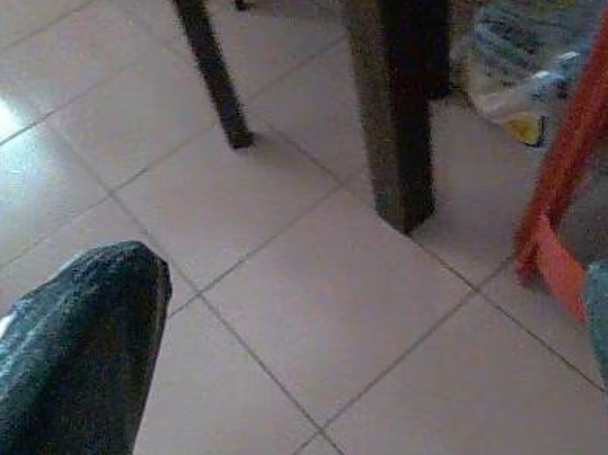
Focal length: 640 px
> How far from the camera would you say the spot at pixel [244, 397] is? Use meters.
In this image, the depth of the spot at pixel [244, 397] is roughly 0.809 meters.
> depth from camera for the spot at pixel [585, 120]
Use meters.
From where the picture was taken, the spot at pixel [585, 120] is about 0.581 meters away.
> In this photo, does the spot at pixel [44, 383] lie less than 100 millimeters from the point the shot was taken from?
yes
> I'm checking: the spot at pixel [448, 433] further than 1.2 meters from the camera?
no
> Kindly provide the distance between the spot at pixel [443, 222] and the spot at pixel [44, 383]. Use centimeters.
The spot at pixel [44, 383] lies at a distance from the spot at pixel [443, 222] of about 86.1 centimeters.
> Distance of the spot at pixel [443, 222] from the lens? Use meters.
From where the picture was taken, the spot at pixel [443, 222] is about 0.897 meters away.
